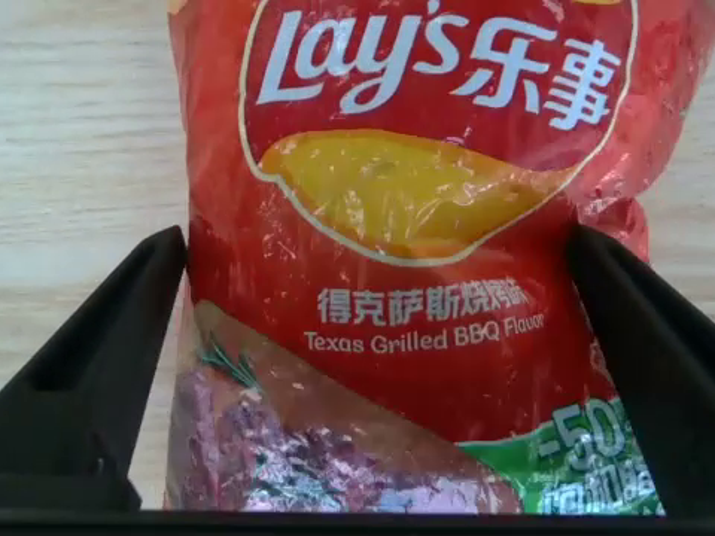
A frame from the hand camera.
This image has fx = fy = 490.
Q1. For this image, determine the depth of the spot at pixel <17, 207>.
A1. 0.162 m

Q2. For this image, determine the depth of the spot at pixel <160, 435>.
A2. 0.167 m

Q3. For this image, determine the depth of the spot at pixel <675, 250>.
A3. 0.185 m

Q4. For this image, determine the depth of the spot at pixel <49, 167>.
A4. 0.162 m

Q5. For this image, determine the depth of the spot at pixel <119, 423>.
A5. 0.083 m

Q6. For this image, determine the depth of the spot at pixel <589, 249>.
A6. 0.104 m

